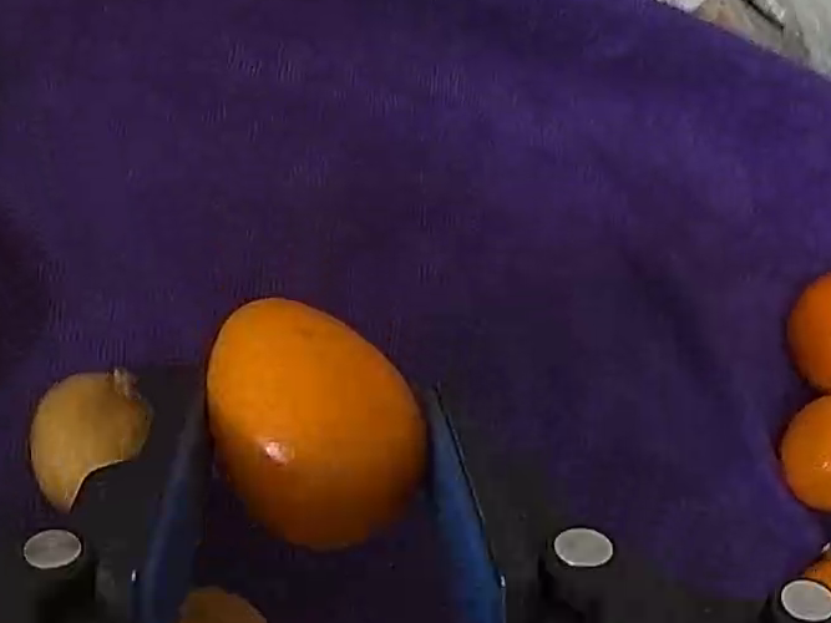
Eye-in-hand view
Operator: Across, is the smooth egg-shaped orange fruit located at column 315, row 425 bigger than 0.01 m?
Robot: Yes
Operator: What's the depth to the purple towel located at column 171, row 94 in metres? Number only.
Robot: 0.172
